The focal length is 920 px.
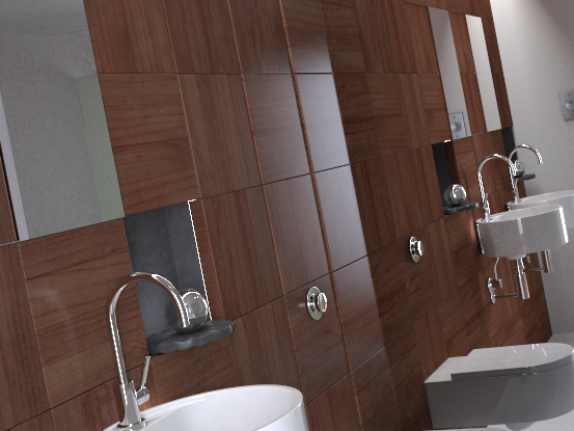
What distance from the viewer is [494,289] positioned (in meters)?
2.98

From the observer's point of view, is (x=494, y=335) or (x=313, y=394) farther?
(x=494, y=335)

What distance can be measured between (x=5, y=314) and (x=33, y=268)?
0.11m

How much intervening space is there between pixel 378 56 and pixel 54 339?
1.62 m

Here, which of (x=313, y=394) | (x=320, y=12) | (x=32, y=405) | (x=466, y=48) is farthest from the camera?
(x=320, y=12)

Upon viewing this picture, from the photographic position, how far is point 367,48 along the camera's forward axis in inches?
120

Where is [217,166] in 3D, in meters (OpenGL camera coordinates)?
(-0.18, 0.13, -2.42)

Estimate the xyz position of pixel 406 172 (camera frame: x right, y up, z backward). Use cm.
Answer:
(40, 14, -306)

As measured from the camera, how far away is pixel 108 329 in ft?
6.22

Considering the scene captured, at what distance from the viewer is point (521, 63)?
2828mm

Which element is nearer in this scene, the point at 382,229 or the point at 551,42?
the point at 551,42

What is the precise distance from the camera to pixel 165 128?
7.35ft

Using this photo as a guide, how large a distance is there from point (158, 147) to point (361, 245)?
1.11 meters

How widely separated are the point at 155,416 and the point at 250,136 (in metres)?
0.91

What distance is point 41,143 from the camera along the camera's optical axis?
73.0 inches

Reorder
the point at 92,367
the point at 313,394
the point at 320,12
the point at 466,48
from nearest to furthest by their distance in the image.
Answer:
the point at 92,367 < the point at 313,394 < the point at 466,48 < the point at 320,12

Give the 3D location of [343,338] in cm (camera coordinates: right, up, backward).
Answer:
(18, -38, -292)

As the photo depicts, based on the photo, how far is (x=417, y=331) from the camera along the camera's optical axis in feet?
10.2

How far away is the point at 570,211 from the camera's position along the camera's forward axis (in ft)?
9.27

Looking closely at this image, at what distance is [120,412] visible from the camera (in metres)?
1.90

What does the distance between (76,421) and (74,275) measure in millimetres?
280

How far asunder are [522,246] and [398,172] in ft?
1.58

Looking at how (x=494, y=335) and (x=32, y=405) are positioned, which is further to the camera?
(x=494, y=335)
